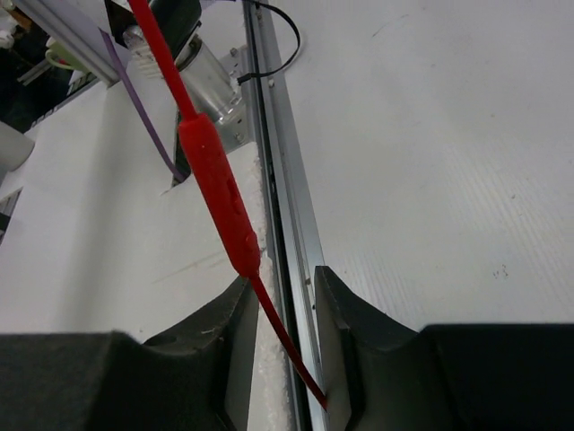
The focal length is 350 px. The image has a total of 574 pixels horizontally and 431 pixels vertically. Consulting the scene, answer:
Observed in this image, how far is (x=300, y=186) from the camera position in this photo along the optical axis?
0.337 meters

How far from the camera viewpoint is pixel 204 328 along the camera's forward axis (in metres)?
0.087

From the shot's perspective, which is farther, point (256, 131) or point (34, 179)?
point (34, 179)

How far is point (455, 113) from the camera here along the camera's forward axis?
0.293 meters

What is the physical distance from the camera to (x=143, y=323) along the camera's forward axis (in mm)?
342

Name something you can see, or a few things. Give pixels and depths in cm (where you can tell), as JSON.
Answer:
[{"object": "aluminium rail", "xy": [287, 180], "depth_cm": 34.9}, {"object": "cable", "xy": [279, 328]}]

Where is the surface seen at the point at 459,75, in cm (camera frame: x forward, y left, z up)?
(30.9, -14.9, 12.5)

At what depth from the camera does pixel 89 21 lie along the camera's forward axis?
0.621 metres

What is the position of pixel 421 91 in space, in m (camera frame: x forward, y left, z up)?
(0.320, -0.119, 0.116)

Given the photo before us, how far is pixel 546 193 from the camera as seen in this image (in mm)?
229

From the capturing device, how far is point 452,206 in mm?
256

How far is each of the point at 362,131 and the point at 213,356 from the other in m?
0.296

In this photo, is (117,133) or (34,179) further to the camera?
(34,179)

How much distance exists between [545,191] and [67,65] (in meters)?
1.159

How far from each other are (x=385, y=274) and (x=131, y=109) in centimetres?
53.2

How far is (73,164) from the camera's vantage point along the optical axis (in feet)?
1.995

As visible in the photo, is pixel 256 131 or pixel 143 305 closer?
pixel 143 305

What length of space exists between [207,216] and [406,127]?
0.703ft
